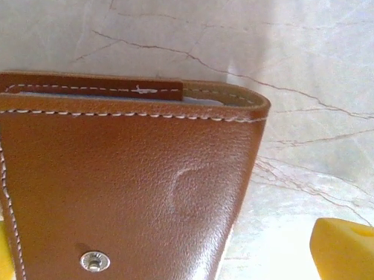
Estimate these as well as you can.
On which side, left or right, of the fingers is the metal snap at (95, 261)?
left
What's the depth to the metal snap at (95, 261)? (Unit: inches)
around 3.7 in
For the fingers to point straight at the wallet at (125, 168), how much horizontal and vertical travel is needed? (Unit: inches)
0.4 in to the left; 1.1 in up
